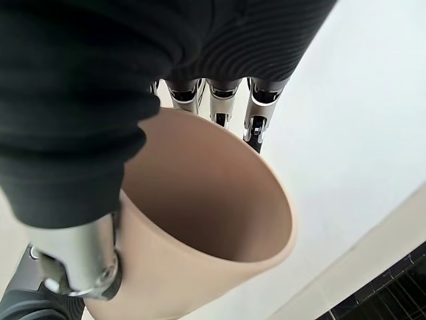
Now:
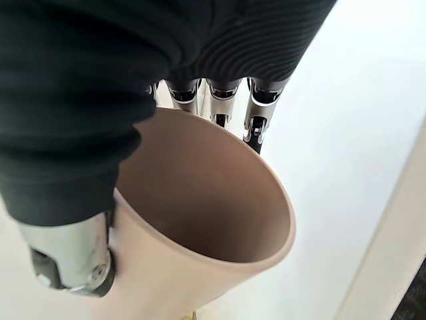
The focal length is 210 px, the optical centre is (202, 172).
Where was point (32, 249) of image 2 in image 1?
on the gripper
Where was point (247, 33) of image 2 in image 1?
on the gripper
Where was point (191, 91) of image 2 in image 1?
on the gripper
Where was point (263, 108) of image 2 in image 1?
on the gripper
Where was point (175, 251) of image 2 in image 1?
moved
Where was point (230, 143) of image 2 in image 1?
moved
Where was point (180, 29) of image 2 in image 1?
on the gripper
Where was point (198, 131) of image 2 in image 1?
moved
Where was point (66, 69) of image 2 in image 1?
on the gripper
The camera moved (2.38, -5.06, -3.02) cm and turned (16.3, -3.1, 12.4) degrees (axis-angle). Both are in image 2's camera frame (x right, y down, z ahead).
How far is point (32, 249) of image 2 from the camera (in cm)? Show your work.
In image 1: it moves with the camera, so can't triangulate
Depth by eye ≈ 6.3 cm
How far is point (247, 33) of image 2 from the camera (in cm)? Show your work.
In image 1: it moves with the camera, so can't triangulate
Depth by eye ≈ 6.2 cm
